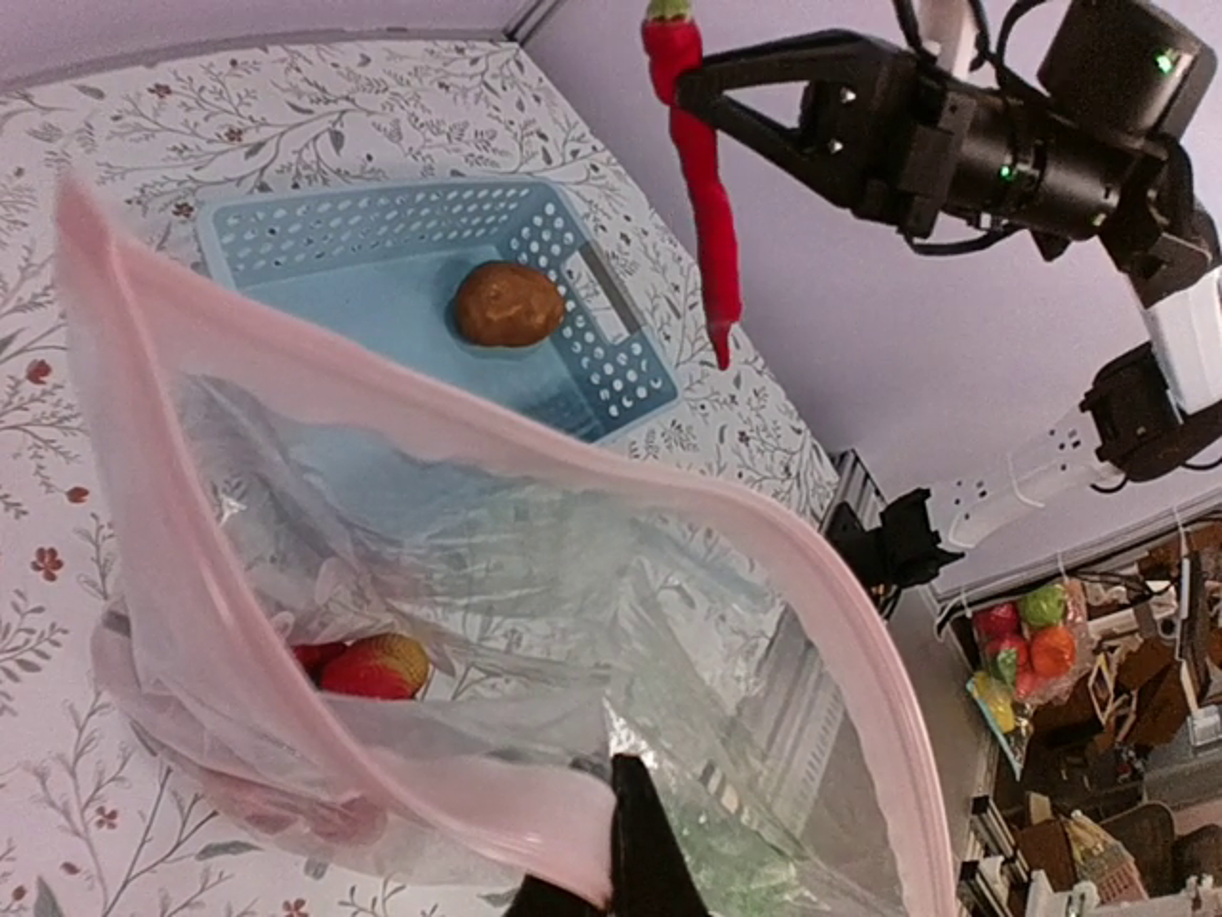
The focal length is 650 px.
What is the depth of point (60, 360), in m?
0.267
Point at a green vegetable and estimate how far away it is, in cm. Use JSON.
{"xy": [1041, 610], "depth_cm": 79.5}
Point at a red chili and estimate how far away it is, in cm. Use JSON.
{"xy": [673, 37], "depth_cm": 20.8}
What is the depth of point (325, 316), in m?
0.394
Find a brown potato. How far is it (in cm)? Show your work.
Pixel: (506, 304)
Opposite edges: (509, 264), (509, 346)
Size in the image = 346 - 264 = 82 px
True size: about 6.0 cm
Depth = focal length * true size / size in the image = 650 * 6.0 / 82 = 47.6 cm
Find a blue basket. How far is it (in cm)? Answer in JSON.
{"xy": [367, 262], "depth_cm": 43.3}
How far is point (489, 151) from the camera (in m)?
0.588
